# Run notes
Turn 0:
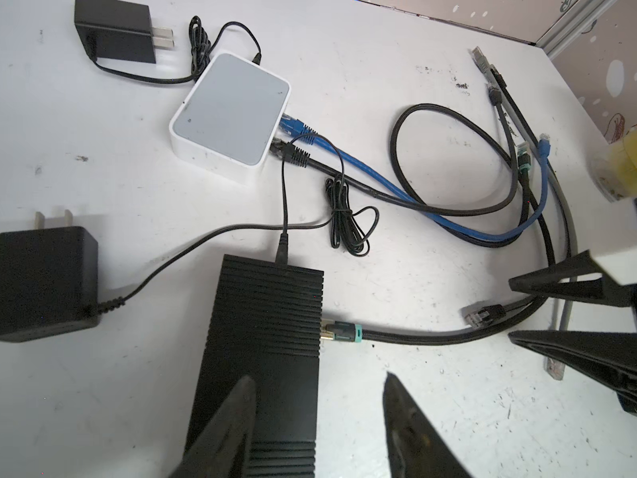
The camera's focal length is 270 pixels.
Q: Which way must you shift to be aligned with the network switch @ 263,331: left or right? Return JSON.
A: {"answer": "left"}
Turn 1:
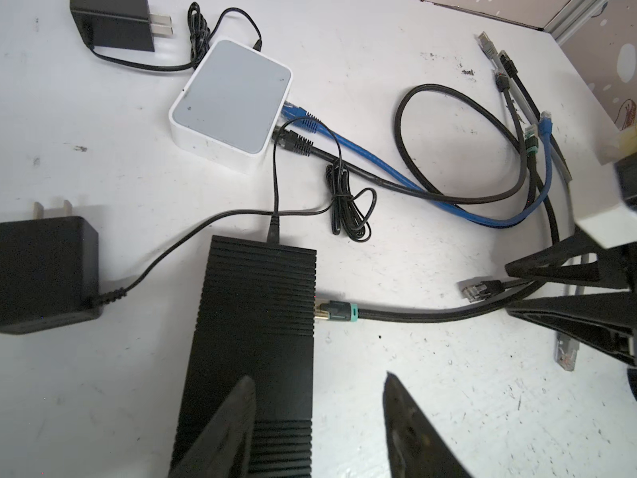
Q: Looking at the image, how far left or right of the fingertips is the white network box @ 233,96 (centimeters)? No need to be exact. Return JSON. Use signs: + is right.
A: {"right_cm": -6}
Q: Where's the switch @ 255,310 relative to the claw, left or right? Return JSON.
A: {"answer": "left"}
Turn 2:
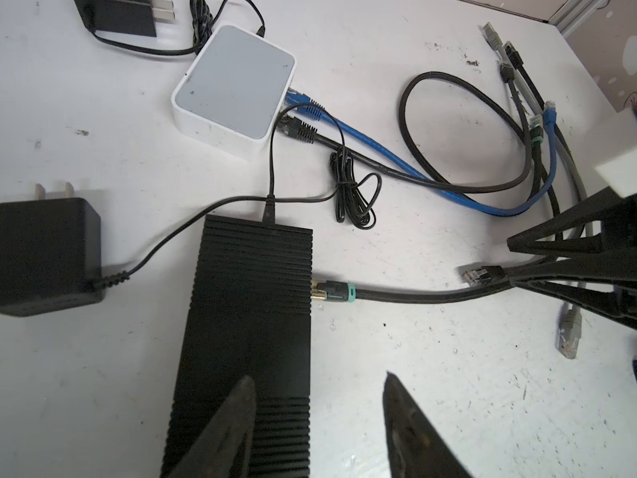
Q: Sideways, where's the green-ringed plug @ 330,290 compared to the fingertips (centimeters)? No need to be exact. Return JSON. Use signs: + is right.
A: {"right_cm": 1}
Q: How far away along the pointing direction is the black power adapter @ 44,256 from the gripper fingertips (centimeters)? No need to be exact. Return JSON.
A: {"answer_cm": 5}
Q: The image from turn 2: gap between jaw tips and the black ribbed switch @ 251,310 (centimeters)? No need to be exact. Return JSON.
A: {"answer_cm": 6}
